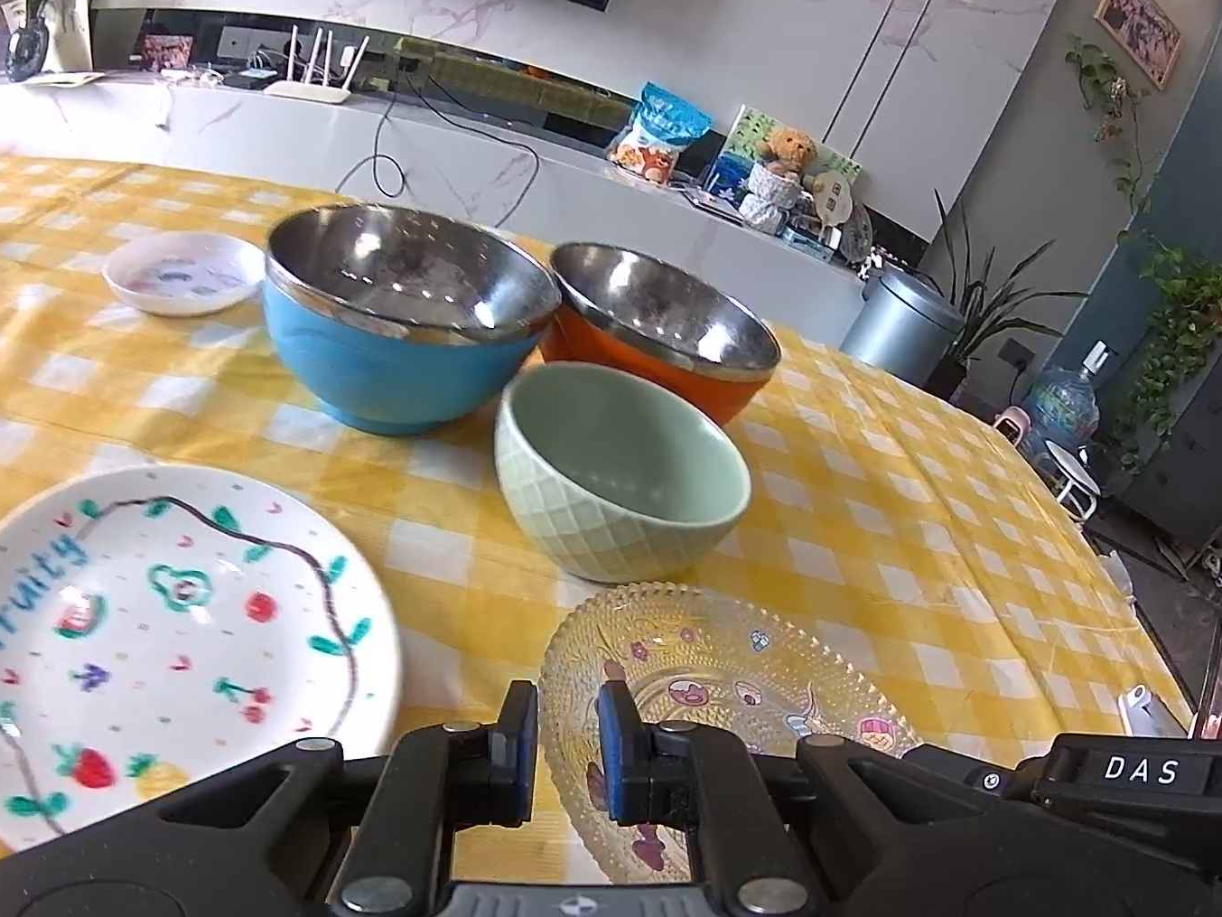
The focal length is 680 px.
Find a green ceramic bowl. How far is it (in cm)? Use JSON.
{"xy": [616, 475], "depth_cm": 28.2}
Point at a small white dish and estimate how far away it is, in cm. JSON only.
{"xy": [174, 275], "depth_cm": 30.7}
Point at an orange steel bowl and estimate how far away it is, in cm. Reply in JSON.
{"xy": [686, 328], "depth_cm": 35.2}
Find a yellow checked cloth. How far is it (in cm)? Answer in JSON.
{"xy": [897, 528], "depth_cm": 38.9}
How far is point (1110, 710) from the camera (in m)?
0.34
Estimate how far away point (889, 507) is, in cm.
40.3
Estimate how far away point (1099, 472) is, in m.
1.75
